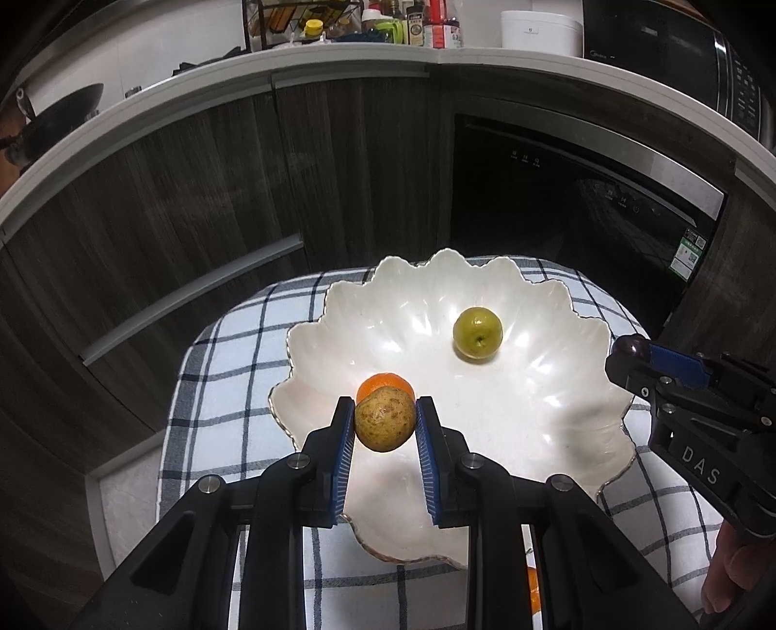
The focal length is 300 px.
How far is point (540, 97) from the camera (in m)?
0.365
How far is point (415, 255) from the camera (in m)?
0.834
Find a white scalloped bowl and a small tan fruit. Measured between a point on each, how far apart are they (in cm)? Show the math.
White scalloped bowl: pixel (542, 410), depth ≈ 23.5 cm
Small tan fruit: pixel (386, 412), depth ≈ 10.6 cm
Difference in the image plane ≈ 14.8 cm
Depth difference = 23.5 - 10.6 = 12.9 cm
Straight-line distance = sqrt(difference in the image plane^2 + depth difference^2) = sqrt(14.8^2 + 12.9^2) = 19.6 cm
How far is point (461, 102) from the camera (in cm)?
50.7
